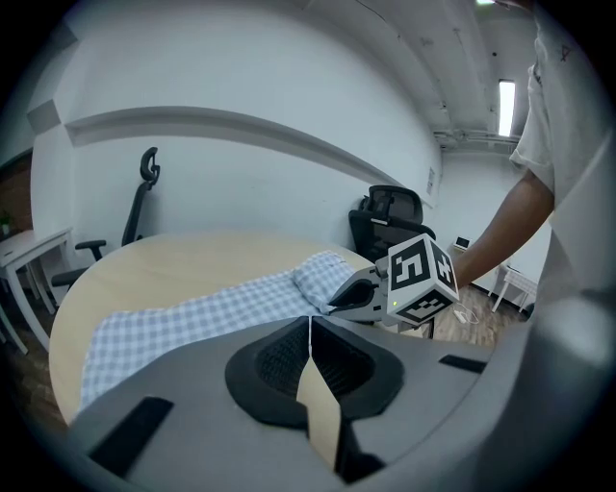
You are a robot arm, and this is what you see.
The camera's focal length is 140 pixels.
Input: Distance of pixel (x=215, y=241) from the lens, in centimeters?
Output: Its depth is about 54.3 cm.
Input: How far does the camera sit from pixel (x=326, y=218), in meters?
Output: Roughly 1.520 m from the viewpoint.
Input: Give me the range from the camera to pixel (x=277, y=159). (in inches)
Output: Around 42.5 in.
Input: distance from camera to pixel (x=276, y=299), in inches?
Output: Depth: 10.7 in.
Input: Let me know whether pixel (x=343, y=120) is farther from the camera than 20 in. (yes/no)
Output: Yes
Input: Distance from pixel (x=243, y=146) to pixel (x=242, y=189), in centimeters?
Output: Best guess: 33.3 cm.
